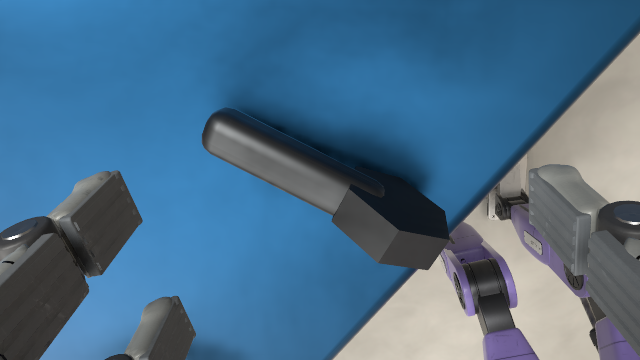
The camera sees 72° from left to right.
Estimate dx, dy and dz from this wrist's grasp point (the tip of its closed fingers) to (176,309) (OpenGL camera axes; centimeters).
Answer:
(-5.9, -3.1, -1.0)

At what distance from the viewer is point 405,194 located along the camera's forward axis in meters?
0.21

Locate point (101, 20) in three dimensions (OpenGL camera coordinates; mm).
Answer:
(-97, 70, -195)

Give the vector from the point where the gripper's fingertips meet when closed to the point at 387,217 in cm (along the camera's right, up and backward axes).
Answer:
(2.2, 0.1, -2.9)

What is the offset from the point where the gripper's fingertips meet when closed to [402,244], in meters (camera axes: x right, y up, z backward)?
(0.028, -0.010, -0.029)

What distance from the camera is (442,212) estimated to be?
0.697ft

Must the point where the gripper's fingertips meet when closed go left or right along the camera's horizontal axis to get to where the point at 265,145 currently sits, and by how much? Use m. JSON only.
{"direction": "left", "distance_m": 0.030}

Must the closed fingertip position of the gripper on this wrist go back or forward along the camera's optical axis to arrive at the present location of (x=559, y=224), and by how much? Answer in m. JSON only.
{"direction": "back", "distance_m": 0.029}

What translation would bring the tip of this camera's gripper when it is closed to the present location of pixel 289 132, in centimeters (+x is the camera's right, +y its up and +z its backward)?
(-2.1, 4.0, -6.4)

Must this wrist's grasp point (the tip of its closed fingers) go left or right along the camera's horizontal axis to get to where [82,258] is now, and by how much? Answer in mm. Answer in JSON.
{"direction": "left", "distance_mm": 72}

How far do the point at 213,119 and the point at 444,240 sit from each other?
4.45 inches

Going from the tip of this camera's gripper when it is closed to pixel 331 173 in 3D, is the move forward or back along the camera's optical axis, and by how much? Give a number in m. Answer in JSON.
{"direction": "forward", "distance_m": 0.041}

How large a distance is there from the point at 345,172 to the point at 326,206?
0.02 m

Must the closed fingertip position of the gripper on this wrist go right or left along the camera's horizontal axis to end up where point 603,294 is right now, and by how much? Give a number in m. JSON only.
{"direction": "right", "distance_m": 0.063}

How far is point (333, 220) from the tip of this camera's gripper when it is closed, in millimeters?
43

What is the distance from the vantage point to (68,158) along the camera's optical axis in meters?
0.23

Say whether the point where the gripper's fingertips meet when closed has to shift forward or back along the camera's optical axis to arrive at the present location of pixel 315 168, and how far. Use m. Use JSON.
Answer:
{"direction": "forward", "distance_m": 0.041}

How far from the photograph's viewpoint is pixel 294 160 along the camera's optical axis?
0.635 feet

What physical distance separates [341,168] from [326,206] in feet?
0.06

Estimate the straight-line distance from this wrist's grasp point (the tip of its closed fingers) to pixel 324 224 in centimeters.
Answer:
8.9
